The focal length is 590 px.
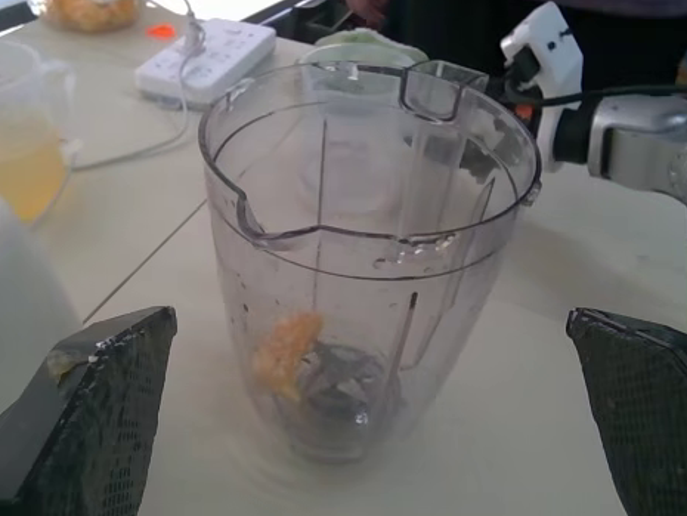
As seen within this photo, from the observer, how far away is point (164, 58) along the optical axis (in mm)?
596

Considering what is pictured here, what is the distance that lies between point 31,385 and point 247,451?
0.858 ft

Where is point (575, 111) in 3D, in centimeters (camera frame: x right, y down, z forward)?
(16.3, -10.3, 41.8)

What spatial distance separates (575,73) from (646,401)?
391 millimetres

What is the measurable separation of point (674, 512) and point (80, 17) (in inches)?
29.96

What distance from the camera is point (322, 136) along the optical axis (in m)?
0.280

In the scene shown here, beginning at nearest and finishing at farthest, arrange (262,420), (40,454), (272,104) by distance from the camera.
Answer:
1. (40,454)
2. (272,104)
3. (262,420)

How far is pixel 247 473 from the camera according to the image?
0.988ft

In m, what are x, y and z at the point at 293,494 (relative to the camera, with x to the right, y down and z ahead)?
(-0.026, 0.122, 0.294)

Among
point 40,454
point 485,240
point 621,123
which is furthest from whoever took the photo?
point 621,123

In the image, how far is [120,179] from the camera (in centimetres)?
48.1

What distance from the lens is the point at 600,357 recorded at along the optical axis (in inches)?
3.51

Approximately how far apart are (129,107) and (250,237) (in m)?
0.446

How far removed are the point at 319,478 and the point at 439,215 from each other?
15.0 centimetres

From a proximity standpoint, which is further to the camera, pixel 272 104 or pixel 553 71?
pixel 553 71

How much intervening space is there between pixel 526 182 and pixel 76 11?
2.124 ft

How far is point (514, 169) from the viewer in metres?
0.230

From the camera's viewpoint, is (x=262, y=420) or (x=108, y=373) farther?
(x=262, y=420)

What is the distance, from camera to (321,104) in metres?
0.271

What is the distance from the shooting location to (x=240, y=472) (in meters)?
0.301

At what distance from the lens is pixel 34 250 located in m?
0.232

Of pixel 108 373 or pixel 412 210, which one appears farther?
pixel 412 210

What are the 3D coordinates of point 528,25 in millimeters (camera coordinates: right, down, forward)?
(123, -155, 397)
